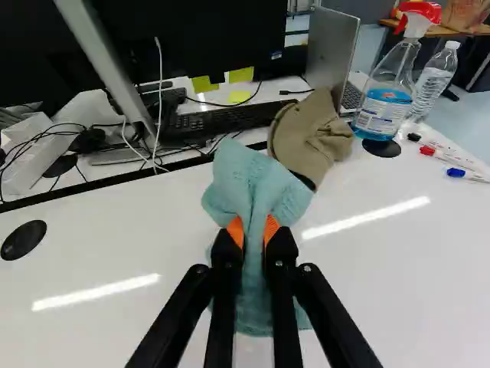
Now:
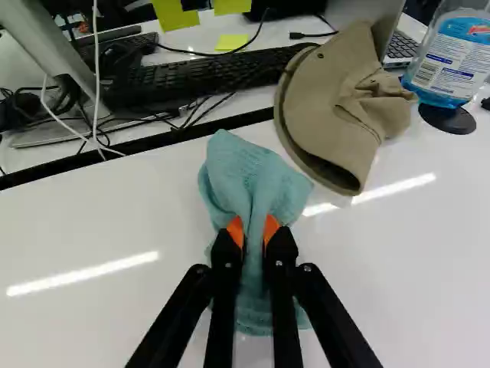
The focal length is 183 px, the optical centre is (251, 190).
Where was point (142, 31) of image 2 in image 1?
[173, 86]
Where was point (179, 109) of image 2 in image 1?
[205, 142]
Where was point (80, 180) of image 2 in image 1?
[142, 185]
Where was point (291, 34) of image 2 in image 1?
[280, 91]
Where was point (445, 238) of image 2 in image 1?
[367, 216]
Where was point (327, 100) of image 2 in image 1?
[300, 137]
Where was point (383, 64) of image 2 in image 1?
[339, 113]
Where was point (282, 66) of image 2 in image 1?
[273, 115]
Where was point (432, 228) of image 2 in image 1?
[359, 211]
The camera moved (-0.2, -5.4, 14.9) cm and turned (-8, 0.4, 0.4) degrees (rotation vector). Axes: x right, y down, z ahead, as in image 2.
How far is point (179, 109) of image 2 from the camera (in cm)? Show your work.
In image 1: (205, 142)
Lens distortion: small
Without the rotation = (205, 142) rotated by (8, -0.4, -0.4) degrees = (201, 114)
Disparity in x = 201 - 179 = 22 px
Pixels from centre = 201 - 251 = -50 px
Depth = (focal length * move right - pixels from centre * move ahead) / disparity = (183 * (-0.2) - (-50) * 14.9) / 22 = (-36.6 - (-745)) / 22 = 708.4 / 22 = 32.2 cm
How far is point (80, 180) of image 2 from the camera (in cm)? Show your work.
In image 1: (142, 185)
Lens distortion: small
Without the rotation = (142, 185) rotated by (8, -0.4, -0.4) degrees = (139, 160)
Disparity in x = 139 - 80 = 59 px
Pixels from centre = 139 - 251 = -112 px
Depth = (focal length * move right - pixels from centre * move ahead) / disparity = (183 * (-0.2) - (-112) * 14.9) / 59 = (-36.6 - (-1668.8)) / 59 = 1632.2 / 59 = 27.7 cm
